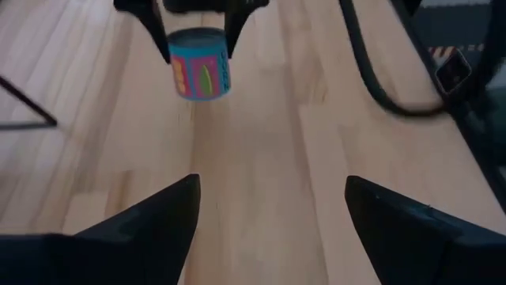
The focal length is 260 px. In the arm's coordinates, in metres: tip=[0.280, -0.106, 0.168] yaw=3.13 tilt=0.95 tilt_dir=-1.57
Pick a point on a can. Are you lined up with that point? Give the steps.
Can: at (198, 43)
Going straight down, the gripper lands at: (267, 262)
Offset right in the image ~ -0.065 m
Offset up in the image ~ 0.168 m
Image right, in the arm's axes = (cos(yaw), sin(yaw)) = (cos(3.13), sin(3.13)) = (-1.000, 0.012)
Image up, in the arm's axes = (-sin(yaw), cos(yaw)) = (-0.012, -1.000)
Move = offset right * image right + offset up * image up = -0.065 * (-1.000, 0.012) + 0.168 * (-0.012, -1.000) = (0.063, -0.169) m
Target = tip + move = (0.280, -0.106) + (0.063, -0.169) = (0.343, -0.275) m
Length of the move = sqrt(0.063**2 + (-0.169)**2) = 0.180 m
Lined up (within 0.02 m)? 0.180 >= 0.02, so no
